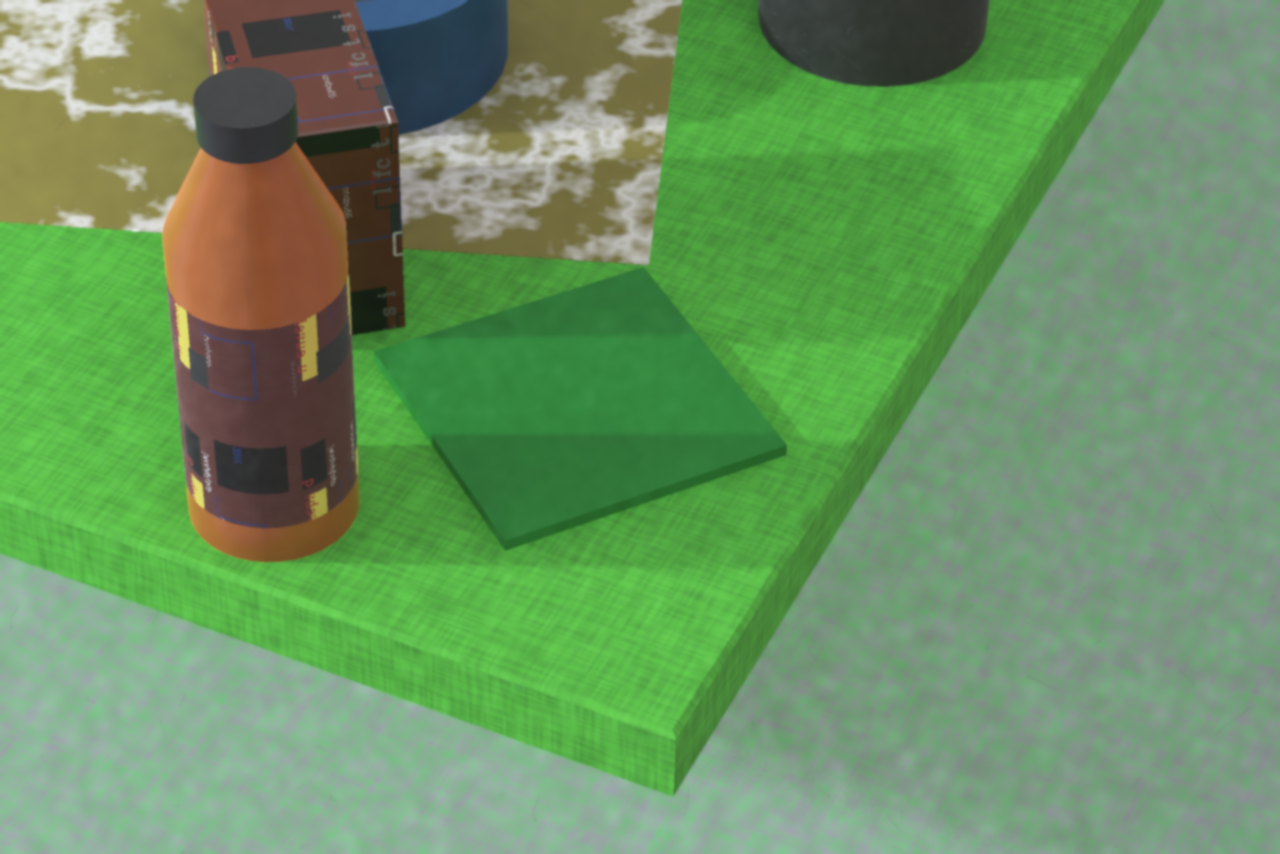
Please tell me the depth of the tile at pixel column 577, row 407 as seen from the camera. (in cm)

Approx. 113.3 centimetres.

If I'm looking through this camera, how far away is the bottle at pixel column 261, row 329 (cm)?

Approx. 101.8 centimetres.

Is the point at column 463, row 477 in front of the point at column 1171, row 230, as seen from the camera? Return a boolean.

True

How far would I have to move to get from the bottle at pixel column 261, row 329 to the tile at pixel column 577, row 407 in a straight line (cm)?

Approx. 15.0 centimetres.

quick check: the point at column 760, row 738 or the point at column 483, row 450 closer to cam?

The point at column 483, row 450.

